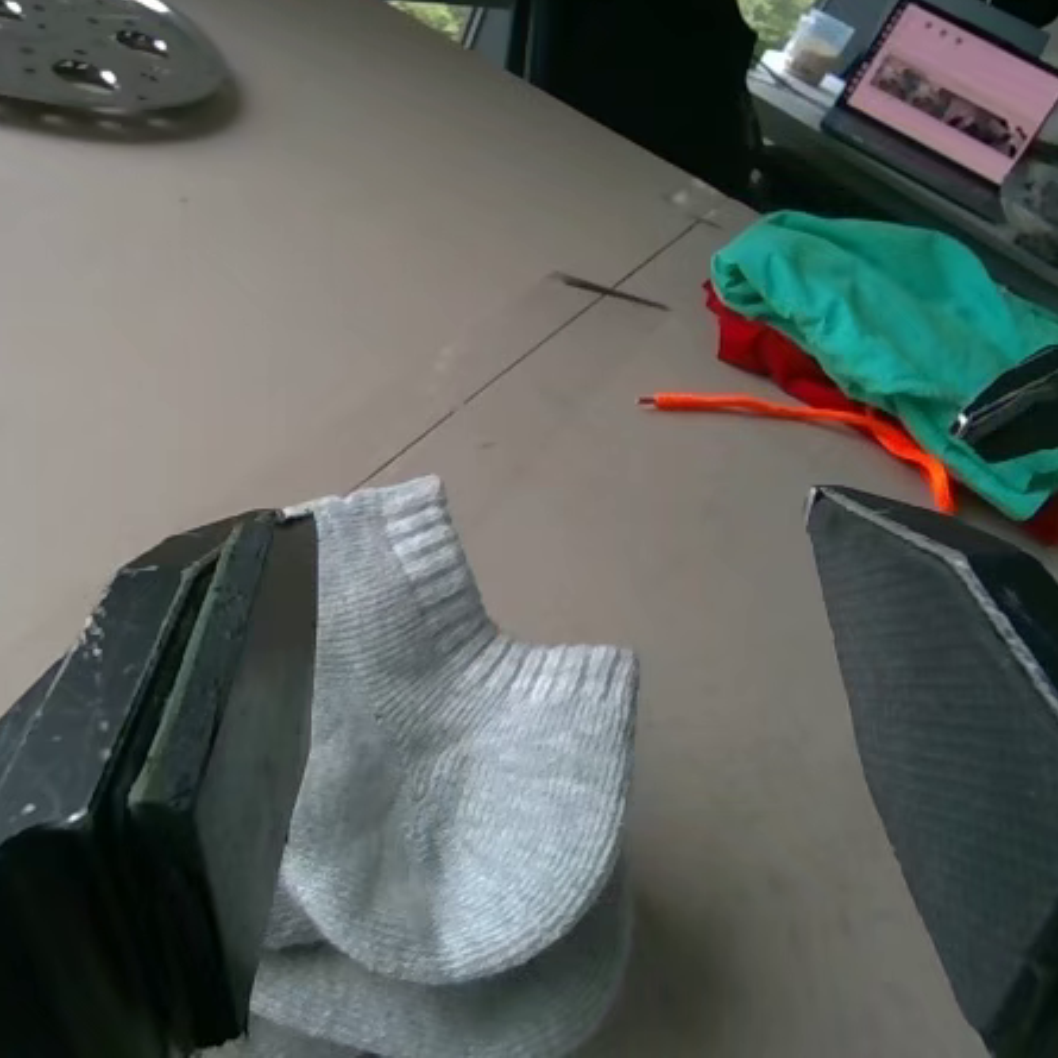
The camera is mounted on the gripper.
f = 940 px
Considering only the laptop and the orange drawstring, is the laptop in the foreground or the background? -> the background
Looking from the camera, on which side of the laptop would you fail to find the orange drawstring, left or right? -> right
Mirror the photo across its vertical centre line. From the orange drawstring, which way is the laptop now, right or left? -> left
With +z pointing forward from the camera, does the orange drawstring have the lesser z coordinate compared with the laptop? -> yes
